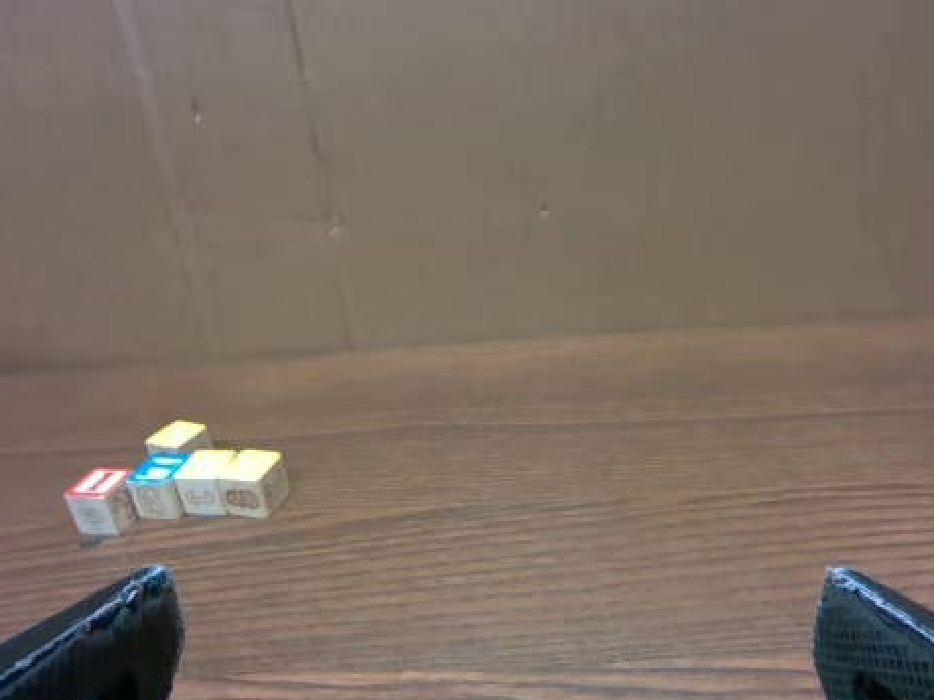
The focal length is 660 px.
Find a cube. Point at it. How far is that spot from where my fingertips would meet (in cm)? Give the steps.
Where the fingertips would meet: pixel (492, 604), depth: about 9.5 cm
Cube: pixel (100, 504), depth: about 40.6 cm
Ahead = object depth - fingertip depth = 40.6 - 9.5 = 31.1 cm
Right of the fingertips: about -24.4 cm
Down from the fingertips: about 5.3 cm
Distance = sqrt(ahead^2 + right^2 + down^2) = sqrt(31.1^2 + (-24.4)^2 + 5.3^2) = 39.9 cm
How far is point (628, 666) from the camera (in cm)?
29.8
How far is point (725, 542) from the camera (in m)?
0.363
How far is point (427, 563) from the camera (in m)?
0.368
